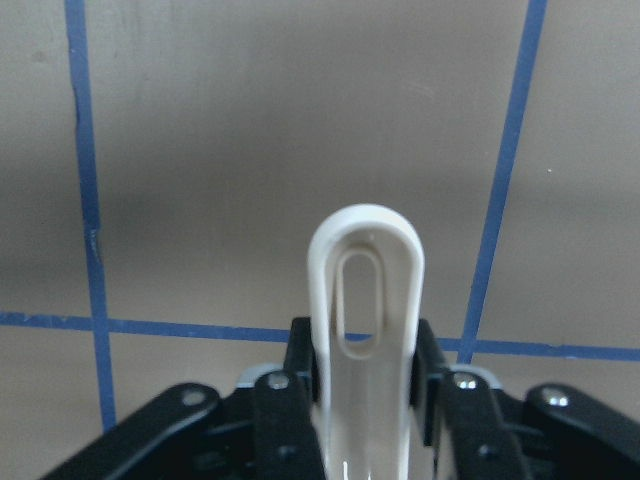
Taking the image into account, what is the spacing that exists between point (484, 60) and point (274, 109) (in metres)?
0.118

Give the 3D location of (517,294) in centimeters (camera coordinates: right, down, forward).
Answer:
(12.3, 3.5, 29.4)

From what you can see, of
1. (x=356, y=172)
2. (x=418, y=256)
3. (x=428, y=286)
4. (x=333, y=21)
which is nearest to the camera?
(x=418, y=256)

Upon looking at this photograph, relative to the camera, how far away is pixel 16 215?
27.3 cm

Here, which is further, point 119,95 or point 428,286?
point 428,286

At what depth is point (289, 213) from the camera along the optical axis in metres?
0.276

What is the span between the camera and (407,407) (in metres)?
0.145

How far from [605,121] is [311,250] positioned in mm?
222

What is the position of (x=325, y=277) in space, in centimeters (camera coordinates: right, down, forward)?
(0.0, 1.1, 13.4)

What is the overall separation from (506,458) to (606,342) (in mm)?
276

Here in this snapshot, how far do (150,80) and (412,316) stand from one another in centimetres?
20.0

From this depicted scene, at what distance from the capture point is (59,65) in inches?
9.84

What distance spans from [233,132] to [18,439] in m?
0.258

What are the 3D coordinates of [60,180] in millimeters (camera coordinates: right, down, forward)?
(-153, -34, 268)

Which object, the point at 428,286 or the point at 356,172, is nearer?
the point at 356,172

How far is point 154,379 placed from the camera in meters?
0.307

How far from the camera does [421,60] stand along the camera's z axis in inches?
9.94

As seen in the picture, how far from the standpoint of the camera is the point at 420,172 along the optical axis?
0.886ft

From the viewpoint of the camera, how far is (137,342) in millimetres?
298

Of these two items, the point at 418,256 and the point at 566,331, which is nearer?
the point at 418,256

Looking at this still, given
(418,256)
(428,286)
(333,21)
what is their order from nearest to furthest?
(418,256), (333,21), (428,286)

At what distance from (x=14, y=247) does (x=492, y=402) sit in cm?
28.9

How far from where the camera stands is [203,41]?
0.248 meters
